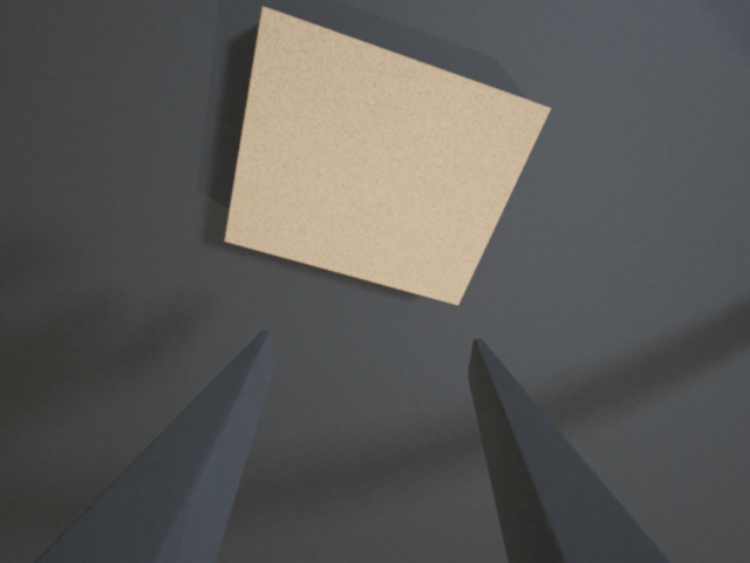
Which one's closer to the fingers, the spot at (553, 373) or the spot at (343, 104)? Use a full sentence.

Of the spot at (553, 373) and the spot at (343, 104), the one with less distance to the fingertips is the spot at (343, 104).

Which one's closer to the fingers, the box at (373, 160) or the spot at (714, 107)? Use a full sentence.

Of the box and the spot at (714, 107), the one with less distance to the fingertips is the box.

